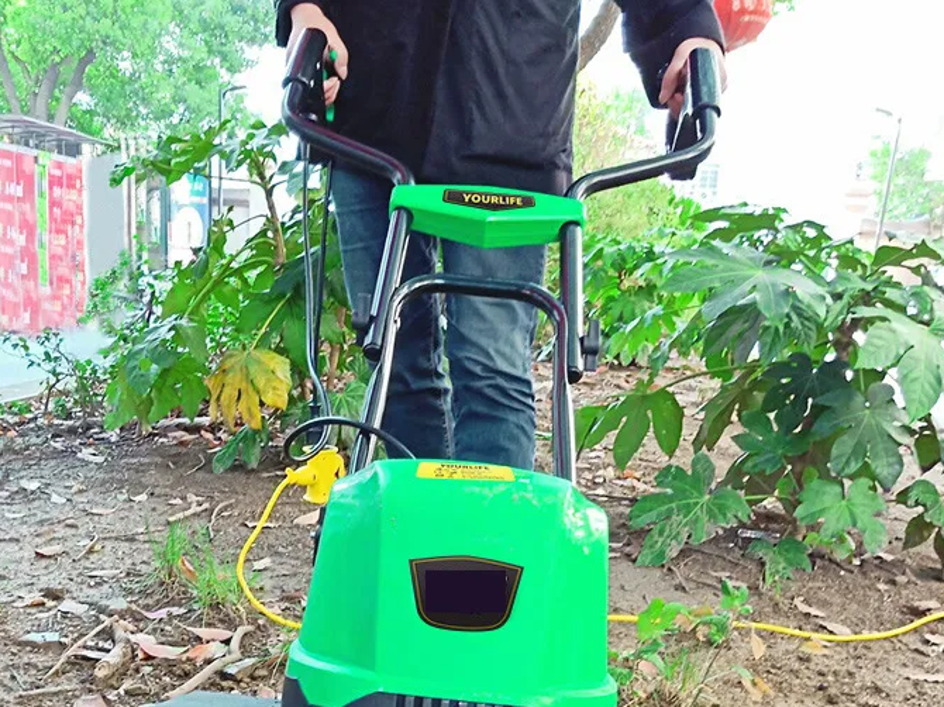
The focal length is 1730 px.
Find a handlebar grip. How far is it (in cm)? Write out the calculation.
Pixel: (306, 62)
Endpoints: (296, 100), (317, 28)
Size in the image = √((317 - 296)² + (100 - 28)²) = 75 px
Real size ≈ 8.8 cm
Distance = focal length × real size / size in the image = 1730 × 8.8 / 75 = 203.0 cm
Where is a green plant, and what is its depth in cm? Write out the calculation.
Pixel: (233, 307)
Endpoints: (216, 468), (258, 121)
Size in the image = √((258 - 216)² + (468 - 121)²) = 350 px
Real size ≈ 68.6 cm
Distance = focal length × real size / size in the image = 1730 × 68.6 / 350 = 339.1 cm
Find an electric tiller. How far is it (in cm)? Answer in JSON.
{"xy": [450, 658], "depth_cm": 162.6}
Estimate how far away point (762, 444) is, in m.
2.948
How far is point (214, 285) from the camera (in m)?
3.468
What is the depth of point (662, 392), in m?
3.091
